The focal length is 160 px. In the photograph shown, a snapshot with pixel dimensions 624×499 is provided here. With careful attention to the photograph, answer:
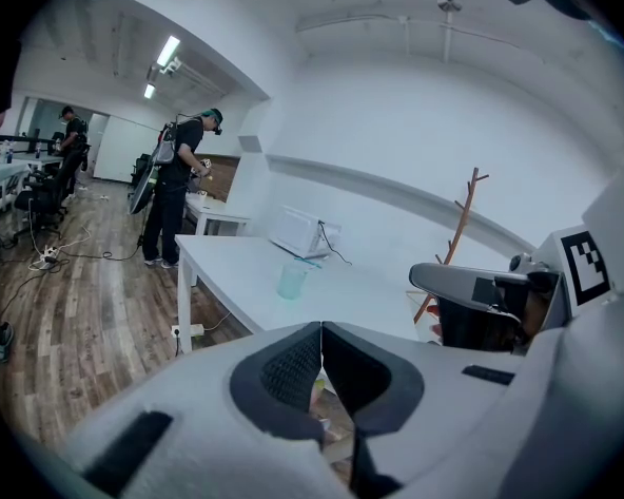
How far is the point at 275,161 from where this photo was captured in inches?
68.01

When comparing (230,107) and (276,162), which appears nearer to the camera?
(276,162)

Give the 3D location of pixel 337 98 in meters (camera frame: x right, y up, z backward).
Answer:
(0.239, 1.504, -1.205)

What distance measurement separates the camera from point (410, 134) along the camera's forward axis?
3.125ft

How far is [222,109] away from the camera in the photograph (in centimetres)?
225.3

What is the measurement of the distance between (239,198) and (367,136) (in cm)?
151.2

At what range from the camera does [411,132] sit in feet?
3.107

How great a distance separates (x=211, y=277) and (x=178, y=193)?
50.97 inches

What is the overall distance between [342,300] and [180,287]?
0.735 m

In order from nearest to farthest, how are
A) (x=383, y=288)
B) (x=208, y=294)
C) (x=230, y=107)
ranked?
(x=383, y=288) → (x=208, y=294) → (x=230, y=107)

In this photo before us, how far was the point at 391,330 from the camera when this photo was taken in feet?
1.565

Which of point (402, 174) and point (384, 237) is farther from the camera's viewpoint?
point (384, 237)

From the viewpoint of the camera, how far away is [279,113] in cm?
148.4

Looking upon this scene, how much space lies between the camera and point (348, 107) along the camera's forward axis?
116.5cm

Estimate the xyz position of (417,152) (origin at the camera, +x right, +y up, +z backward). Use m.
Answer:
(0.796, 0.736, -0.944)

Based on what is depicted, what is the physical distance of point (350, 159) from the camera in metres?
1.185

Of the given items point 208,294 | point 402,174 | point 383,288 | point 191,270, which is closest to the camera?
point 191,270

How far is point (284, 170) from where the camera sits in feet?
5.484

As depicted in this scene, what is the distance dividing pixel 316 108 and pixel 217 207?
1.448 metres

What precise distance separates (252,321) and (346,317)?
0.294m

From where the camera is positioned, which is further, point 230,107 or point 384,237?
point 230,107

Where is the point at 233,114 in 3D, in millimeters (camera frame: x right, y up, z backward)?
(-1381, 2301, -2084)

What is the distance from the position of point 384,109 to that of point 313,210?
1143mm
